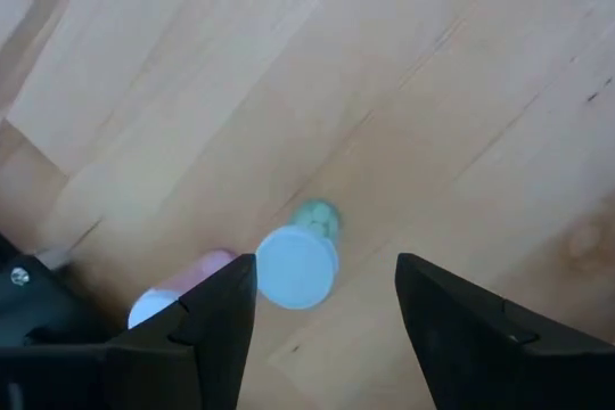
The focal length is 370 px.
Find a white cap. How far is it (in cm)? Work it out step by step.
Pixel: (298, 263)
Edge pixels: (281, 306), (308, 228)
Size in the image = sqrt((308 - 281)^2 + (306 - 228)^2) = 83 px
Physical size ≈ 2.7 cm
Distance from the camera = focal length * physical size / size in the image = 370 * 2.7 / 83 = 12.0 cm
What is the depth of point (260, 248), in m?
0.119
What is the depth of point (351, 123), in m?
0.165
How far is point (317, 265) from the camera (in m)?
0.116
